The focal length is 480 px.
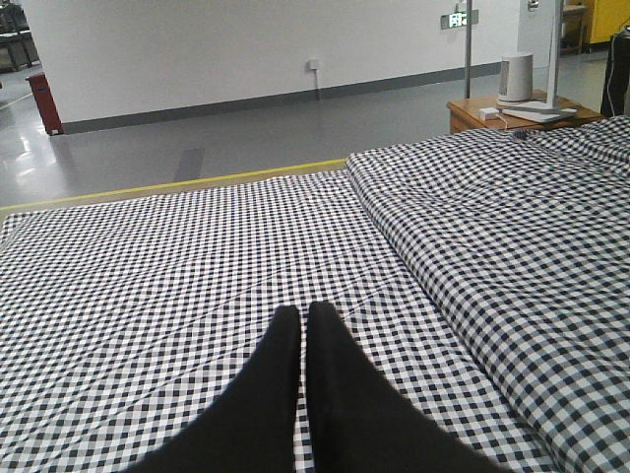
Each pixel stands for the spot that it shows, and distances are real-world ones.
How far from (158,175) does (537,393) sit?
3042 millimetres

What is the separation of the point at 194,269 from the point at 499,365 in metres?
0.659

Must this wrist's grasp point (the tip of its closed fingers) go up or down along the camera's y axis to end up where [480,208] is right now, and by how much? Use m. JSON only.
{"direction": "up", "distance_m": 0.047}

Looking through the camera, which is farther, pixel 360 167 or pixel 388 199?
pixel 360 167

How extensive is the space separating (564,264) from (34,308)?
3.278ft

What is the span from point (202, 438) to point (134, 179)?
343.0 centimetres

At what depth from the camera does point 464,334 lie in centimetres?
73.9

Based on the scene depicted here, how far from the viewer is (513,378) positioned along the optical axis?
627mm

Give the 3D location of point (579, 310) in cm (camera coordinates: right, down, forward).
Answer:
(37.6, 12.9, 67.6)

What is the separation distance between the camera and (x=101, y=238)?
1.275 meters

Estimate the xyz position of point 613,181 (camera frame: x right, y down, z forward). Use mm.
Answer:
(627, -71, 1002)

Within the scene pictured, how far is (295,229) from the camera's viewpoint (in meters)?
1.191

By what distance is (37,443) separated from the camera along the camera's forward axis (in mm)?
683

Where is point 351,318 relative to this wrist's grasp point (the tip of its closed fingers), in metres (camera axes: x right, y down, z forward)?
(0.081, 0.148, 0.729)

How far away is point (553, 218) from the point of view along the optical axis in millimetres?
914

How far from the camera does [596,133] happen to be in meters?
1.390

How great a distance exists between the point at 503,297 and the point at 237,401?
0.729 metres

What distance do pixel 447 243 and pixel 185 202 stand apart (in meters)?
0.823

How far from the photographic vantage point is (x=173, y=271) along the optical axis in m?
1.074

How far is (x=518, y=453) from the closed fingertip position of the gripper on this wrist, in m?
0.587

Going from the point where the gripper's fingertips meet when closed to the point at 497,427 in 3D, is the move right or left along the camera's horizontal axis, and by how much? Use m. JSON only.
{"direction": "right", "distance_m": 0.242}

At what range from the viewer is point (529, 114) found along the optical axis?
1757mm

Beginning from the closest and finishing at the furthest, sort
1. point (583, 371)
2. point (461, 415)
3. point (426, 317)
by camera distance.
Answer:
point (583, 371), point (461, 415), point (426, 317)

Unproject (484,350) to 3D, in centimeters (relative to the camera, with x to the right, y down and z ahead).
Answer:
(25.1, 18.7, 68.6)

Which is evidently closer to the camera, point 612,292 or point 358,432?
point 358,432

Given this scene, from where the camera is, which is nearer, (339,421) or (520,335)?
(339,421)

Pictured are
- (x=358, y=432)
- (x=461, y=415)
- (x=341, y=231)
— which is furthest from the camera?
(x=341, y=231)
